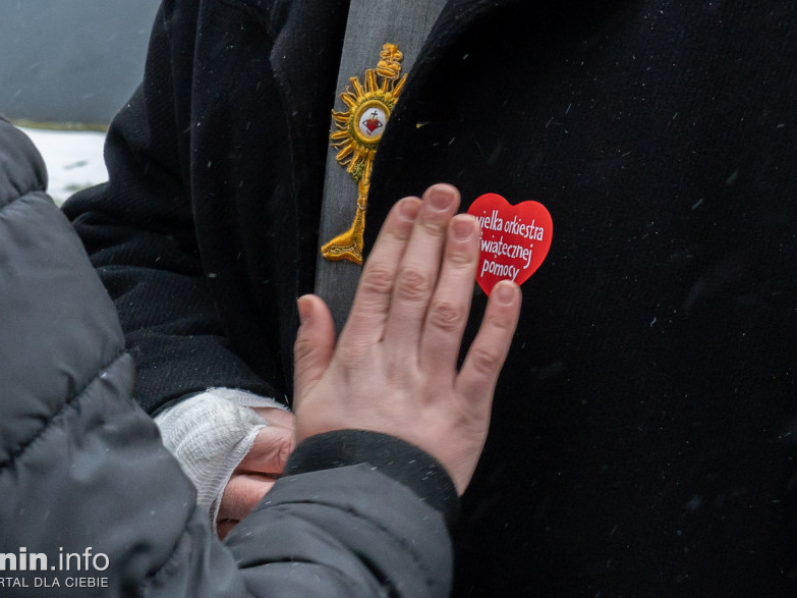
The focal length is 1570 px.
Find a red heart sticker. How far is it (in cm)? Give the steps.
Position in the image: (510, 239)
Endpoints: (489, 293), (515, 205)
Size in pixels = sqrt((515 - 489)^2 + (293 - 205)^2) = 92 px
Real size ≈ 5.3 cm
Depth = focal length * real size / size in pixels = 1570 * 5.3 / 92 = 90.4 cm
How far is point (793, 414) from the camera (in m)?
0.878
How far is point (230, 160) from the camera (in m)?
1.059
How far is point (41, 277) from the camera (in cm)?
67.1
